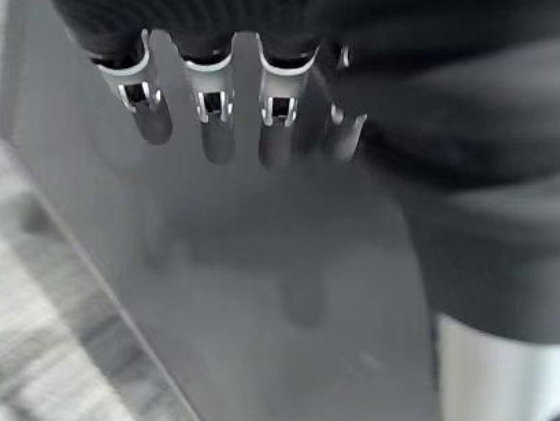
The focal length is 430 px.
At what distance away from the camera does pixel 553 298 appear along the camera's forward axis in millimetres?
70

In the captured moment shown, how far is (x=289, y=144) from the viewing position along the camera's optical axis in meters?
0.176

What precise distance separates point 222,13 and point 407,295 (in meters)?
0.174

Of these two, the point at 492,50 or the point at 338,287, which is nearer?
the point at 492,50

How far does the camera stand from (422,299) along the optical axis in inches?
8.33

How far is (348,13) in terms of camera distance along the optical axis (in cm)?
6.2

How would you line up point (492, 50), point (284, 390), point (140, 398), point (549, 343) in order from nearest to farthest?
point (492, 50) < point (549, 343) < point (284, 390) < point (140, 398)

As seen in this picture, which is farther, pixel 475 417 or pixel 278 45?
pixel 278 45

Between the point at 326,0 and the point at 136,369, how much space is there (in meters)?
0.649

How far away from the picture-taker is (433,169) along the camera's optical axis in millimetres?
69

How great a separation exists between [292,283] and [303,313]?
24mm

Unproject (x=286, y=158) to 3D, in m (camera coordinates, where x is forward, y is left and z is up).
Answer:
(0.182, -0.003, 0.022)

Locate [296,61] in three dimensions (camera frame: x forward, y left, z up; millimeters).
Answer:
(128, -5, 44)

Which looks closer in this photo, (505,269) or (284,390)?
(505,269)

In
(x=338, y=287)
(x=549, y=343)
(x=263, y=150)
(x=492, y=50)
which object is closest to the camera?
(x=492, y=50)

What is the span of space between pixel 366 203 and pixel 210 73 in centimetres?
9.1

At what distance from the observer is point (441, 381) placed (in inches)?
3.90

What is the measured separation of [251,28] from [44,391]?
0.614 meters

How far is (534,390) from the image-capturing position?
8.1 centimetres

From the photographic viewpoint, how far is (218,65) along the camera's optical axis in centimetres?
14.5

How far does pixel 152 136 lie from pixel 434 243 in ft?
0.437

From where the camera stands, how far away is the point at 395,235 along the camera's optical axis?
0.199 m

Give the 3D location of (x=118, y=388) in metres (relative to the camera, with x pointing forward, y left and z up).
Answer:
(0.593, 0.230, -0.253)
